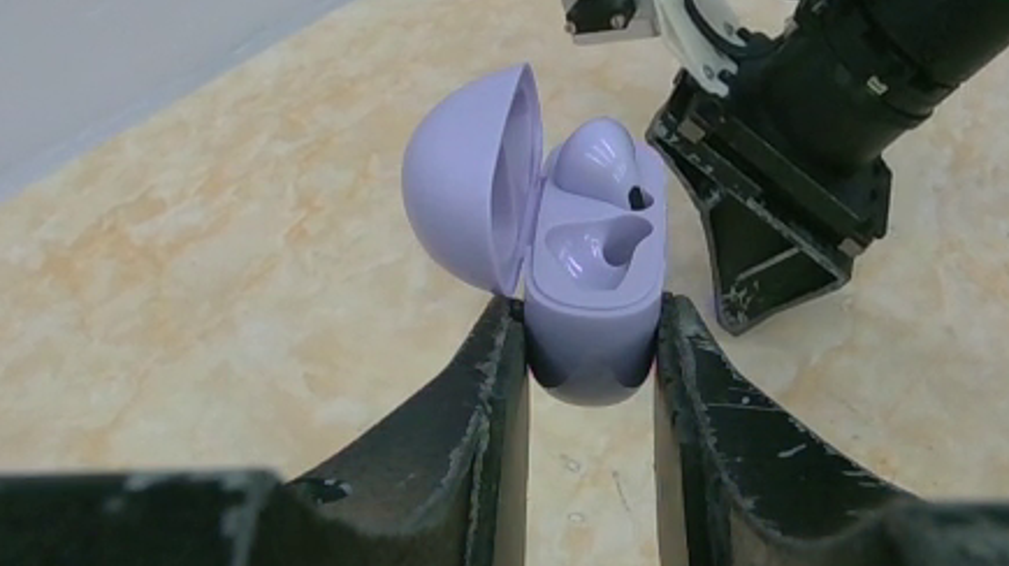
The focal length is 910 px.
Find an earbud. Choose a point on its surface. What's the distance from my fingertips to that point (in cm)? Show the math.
Where the fingertips would meet: pixel (597, 320), depth ~ 14.9 cm
Earbud: pixel (597, 168), depth ~ 14.1 cm
Ahead = object depth - fingertip depth = 14.1 - 14.9 = -0.8 cm
Right of the fingertips ~ 0.0 cm
Down from the fingertips ~ -2.5 cm
Distance = sqrt(ahead**2 + right**2 + down**2) = sqrt((-0.8)**2 + 0.0**2 + (-2.5)**2) = 2.6 cm
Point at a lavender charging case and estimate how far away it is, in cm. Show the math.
Pixel: (490, 214)
Opposite edges: (449, 95), (655, 334)
Span in the image = sqrt((655 - 449)**2 + (334 - 95)**2) = 316 px
Physical span ~ 4.5 cm
Depth = focal length * physical span / span in the image = 910 * 4.5 / 316 = 13.0 cm
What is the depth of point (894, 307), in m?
0.438
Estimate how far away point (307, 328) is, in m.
0.458
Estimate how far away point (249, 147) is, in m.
0.566
